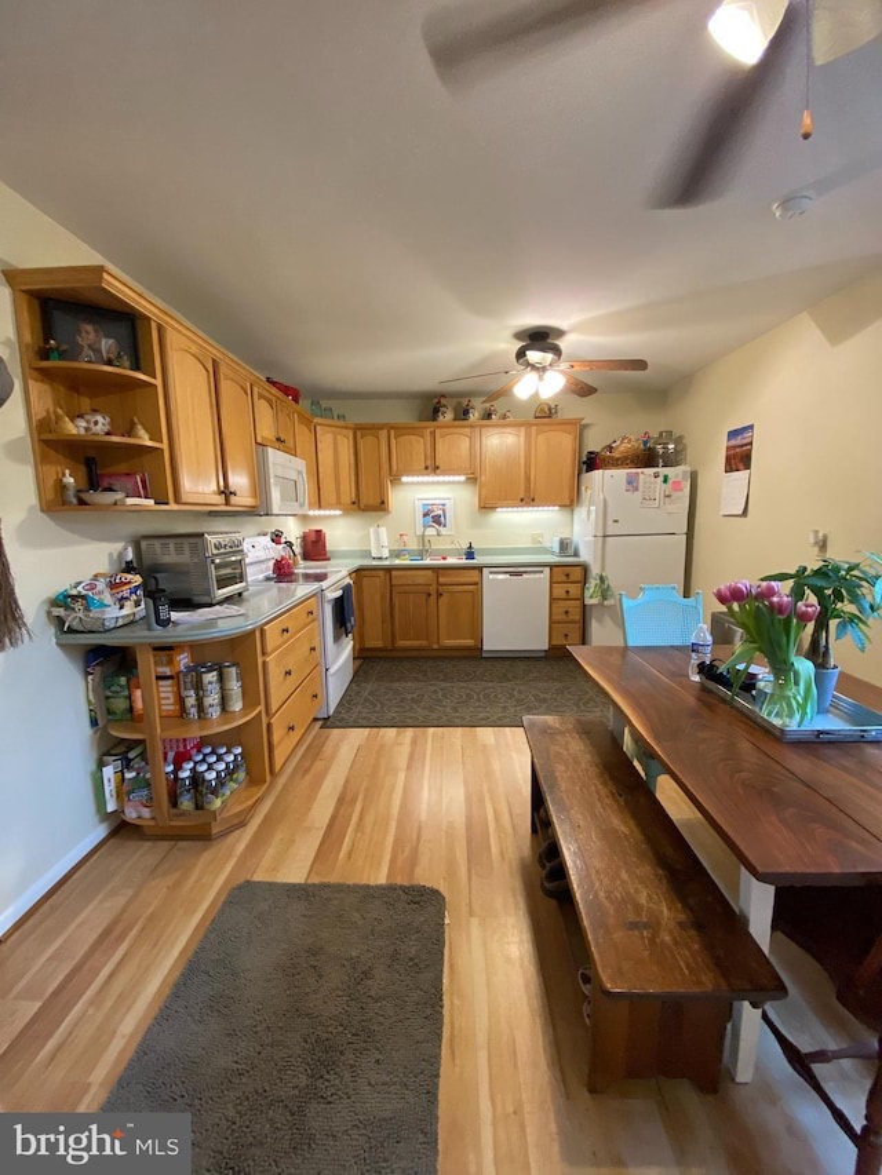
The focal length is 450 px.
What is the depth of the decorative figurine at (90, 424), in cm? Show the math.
Opposite edges: (73, 423), (111, 423)
Physical size ≈ 14.5 cm
Size in the image = 111 − 73 = 38 px
Distance from the camera = focal length × physical size / size in the image = 450 × 14.5 / 38 = 171.7 cm
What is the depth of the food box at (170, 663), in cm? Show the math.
Opposite edges: (153, 661), (191, 661)
Physical size ≈ 16.0 cm
Size in the image = 191 − 153 = 38 px
Distance from the camera = focal length × physical size / size in the image = 450 × 16.0 / 38 = 189.5 cm
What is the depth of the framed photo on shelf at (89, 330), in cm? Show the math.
Opposite edges: (42, 327), (138, 341)
Physical size ≈ 36.7 cm
Size in the image = √((138 − 42)² + (341 − 327)²) = 97 px
Distance from the camera = focal length × physical size / size in the image = 450 × 36.7 / 97 = 170.3 cm
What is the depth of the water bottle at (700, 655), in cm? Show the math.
Opposite edges: (702, 623), (697, 681)
Physical size ≈ 22.4 cm
Size in the image = √((702 − 697)² + (681 − 623)²) = 58 px
Distance from the camera = focal length × physical size / size in the image = 450 × 22.4 / 58 = 173.8 cm
